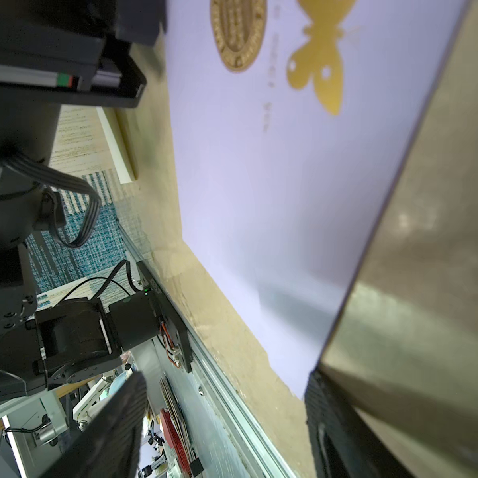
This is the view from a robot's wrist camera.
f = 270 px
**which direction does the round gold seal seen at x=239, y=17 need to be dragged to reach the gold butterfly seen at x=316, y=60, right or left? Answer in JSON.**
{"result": "right"}

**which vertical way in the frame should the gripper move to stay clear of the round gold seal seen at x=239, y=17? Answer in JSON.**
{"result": "down"}

